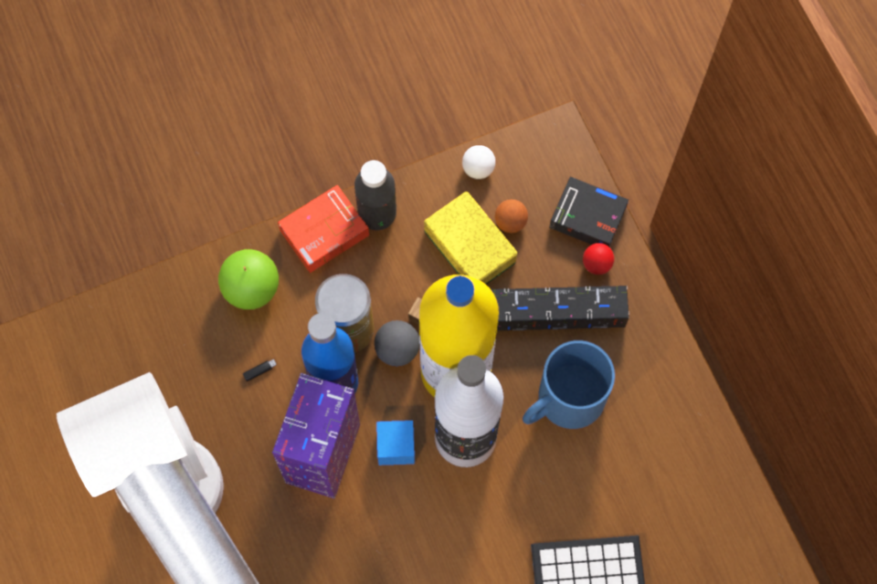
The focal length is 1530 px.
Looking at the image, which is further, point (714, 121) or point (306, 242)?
point (714, 121)

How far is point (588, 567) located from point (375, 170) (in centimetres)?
54.2

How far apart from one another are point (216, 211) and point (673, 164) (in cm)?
82.7

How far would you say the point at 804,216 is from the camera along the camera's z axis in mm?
2036

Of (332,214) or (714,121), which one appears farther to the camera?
(714,121)

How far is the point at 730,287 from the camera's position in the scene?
8.015 feet

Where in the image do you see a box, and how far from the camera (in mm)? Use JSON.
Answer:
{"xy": [323, 228], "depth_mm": 1942}

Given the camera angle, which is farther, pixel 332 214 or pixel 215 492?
pixel 332 214

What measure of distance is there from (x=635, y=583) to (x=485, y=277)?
1.371 ft

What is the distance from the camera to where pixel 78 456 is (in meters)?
1.415

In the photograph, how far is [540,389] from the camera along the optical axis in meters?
1.869

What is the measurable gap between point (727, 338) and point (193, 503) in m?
1.313

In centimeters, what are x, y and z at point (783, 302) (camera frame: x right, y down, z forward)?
(50.5, 1.5, 223.8)

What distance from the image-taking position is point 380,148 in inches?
109.76

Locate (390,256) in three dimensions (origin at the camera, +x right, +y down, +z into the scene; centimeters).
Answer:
(-6.2, -4.5, 196.2)

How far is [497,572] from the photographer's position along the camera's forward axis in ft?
6.006

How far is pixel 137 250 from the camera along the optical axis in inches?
107.12

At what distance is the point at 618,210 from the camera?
76.97 inches
